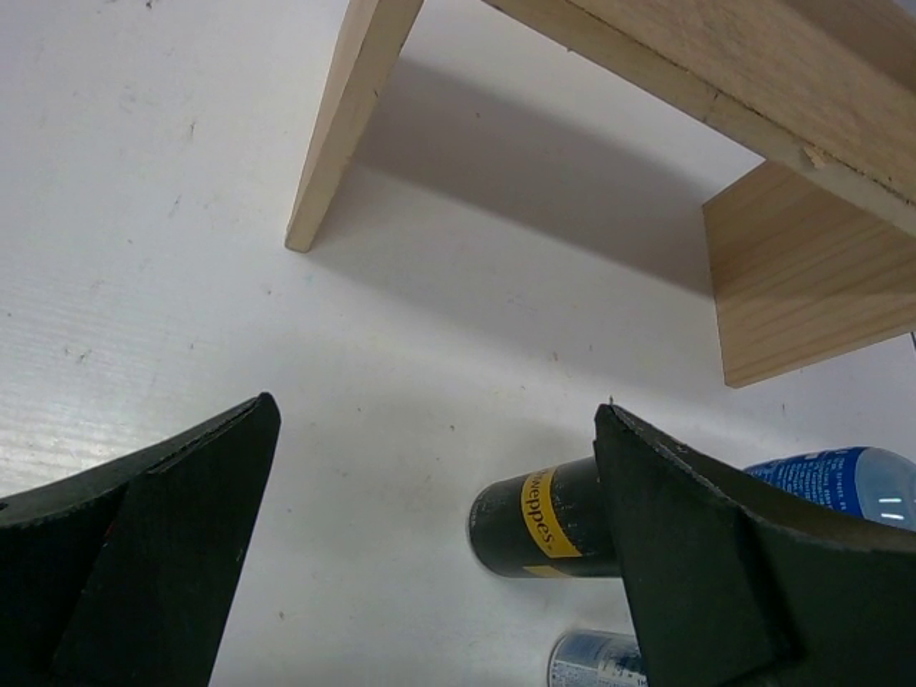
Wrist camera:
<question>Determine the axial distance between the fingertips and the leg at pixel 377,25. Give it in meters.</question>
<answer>Approx. 0.143 meters</answer>
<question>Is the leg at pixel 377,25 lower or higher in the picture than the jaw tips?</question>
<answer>Higher</answer>
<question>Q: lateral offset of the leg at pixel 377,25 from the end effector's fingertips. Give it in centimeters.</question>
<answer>Left by 2.5 centimeters</answer>
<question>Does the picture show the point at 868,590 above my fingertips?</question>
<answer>No</answer>
